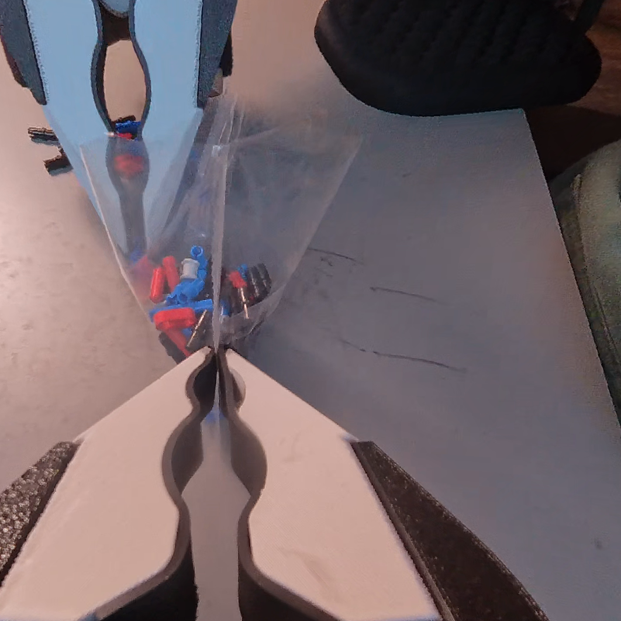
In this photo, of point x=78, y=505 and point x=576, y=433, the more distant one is point x=576, y=433.
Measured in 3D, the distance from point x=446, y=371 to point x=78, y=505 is 18.0 cm.
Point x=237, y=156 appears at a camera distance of 27.2 cm.
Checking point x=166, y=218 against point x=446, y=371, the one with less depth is point x=166, y=218.
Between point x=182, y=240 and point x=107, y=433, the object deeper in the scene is point x=182, y=240.
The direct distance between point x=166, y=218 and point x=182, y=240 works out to 1.3 cm.
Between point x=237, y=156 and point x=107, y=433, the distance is 21.0 cm.
